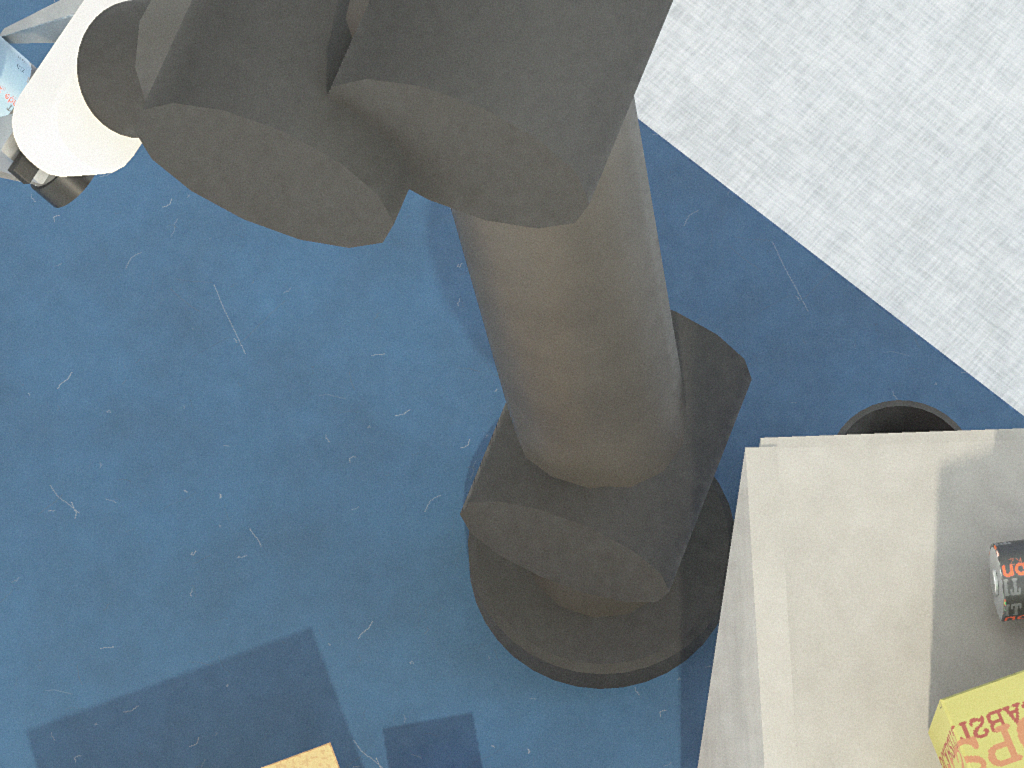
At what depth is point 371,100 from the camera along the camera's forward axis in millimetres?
1334

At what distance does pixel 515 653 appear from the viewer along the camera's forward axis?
6.217 ft

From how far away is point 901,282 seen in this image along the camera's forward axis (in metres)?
2.853

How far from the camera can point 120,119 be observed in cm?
149.4

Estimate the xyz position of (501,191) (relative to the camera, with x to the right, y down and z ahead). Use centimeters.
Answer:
(-0.4, -7.0, 136.6)

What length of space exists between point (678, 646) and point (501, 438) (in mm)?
200

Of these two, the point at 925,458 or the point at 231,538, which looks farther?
the point at 231,538

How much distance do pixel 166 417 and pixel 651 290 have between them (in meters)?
0.469

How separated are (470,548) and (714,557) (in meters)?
0.122

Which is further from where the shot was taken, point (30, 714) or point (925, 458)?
point (30, 714)

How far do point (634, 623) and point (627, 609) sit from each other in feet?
0.034

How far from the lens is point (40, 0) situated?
203.7 cm

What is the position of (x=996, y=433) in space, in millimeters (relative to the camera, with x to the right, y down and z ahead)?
(164, 17, 1276)

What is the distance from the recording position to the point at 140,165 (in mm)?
2003

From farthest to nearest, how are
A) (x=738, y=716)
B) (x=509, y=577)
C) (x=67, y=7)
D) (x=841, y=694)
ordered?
(x=509, y=577), (x=67, y=7), (x=738, y=716), (x=841, y=694)

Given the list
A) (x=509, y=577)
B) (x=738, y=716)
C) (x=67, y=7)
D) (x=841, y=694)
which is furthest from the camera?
(x=509, y=577)

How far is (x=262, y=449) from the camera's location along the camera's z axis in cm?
194.7

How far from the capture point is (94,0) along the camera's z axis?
1537mm

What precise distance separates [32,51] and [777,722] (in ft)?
2.969

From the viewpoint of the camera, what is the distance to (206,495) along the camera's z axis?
1939mm

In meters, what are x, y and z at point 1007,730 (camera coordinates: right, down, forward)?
(0.157, 0.110, 1.196)

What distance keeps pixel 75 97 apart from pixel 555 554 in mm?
364

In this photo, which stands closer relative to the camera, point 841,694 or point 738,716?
point 841,694
